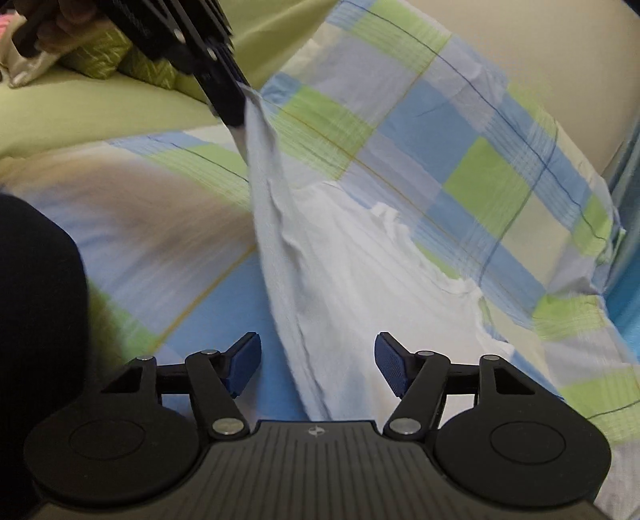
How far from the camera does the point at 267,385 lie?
144mm

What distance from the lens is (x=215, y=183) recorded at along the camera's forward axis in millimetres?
278

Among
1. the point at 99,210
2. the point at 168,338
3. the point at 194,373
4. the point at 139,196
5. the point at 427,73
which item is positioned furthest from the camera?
the point at 427,73

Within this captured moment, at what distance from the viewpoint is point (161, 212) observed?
200 mm

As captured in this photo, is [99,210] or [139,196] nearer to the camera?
[99,210]

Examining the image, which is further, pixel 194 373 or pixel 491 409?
pixel 194 373

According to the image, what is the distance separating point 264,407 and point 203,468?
10.1 cm

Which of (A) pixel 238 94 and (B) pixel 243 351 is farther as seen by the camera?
(A) pixel 238 94

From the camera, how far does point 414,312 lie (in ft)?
0.931

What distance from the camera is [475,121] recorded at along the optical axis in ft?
1.522

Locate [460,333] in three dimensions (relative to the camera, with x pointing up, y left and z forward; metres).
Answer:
(-0.075, -0.167, 0.308)

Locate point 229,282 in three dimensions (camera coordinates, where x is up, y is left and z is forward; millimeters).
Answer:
(-9, 59, 192)

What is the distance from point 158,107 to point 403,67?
0.456m

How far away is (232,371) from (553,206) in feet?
2.250

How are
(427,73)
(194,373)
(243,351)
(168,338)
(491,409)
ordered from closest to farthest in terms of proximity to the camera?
(491,409) → (194,373) → (243,351) → (168,338) → (427,73)

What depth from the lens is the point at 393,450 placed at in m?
0.048

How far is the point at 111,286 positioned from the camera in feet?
0.455

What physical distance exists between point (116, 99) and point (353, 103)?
0.426 meters

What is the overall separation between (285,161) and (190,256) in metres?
0.317

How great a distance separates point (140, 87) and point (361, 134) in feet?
1.585

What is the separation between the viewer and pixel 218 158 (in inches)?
13.25

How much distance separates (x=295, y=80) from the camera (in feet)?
1.571

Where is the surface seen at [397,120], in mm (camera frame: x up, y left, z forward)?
(276, -148, 481)
